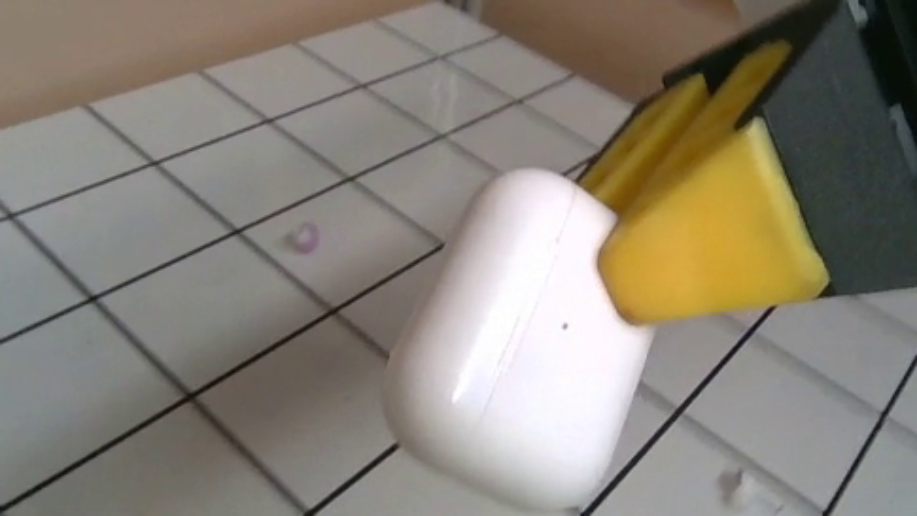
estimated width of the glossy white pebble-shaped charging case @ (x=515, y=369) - 1.6 in.
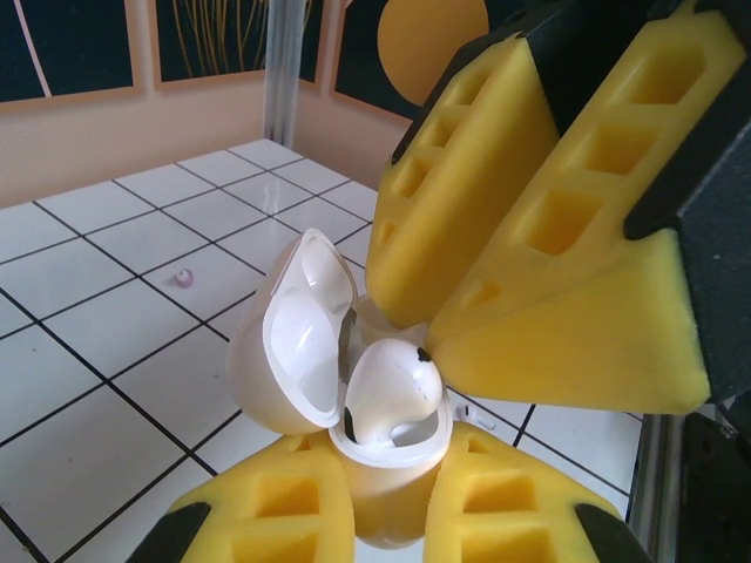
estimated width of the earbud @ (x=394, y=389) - 0.6 in.
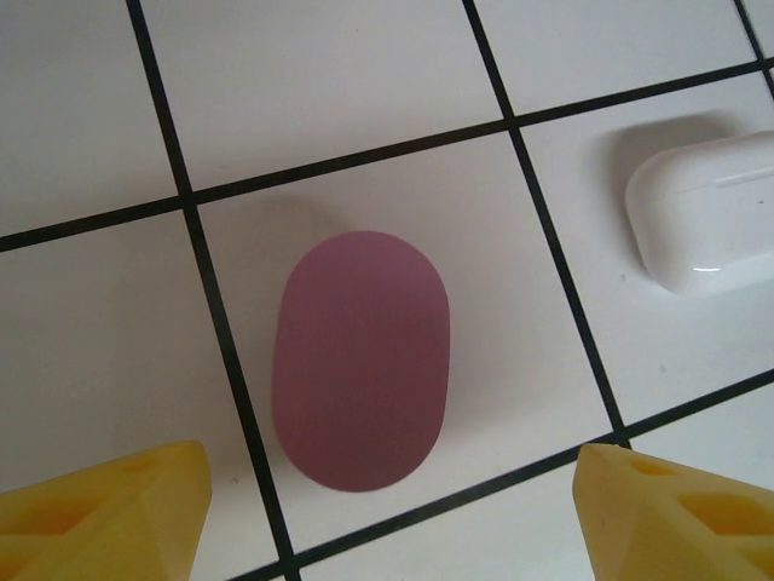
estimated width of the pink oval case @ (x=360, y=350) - 1.5 in.
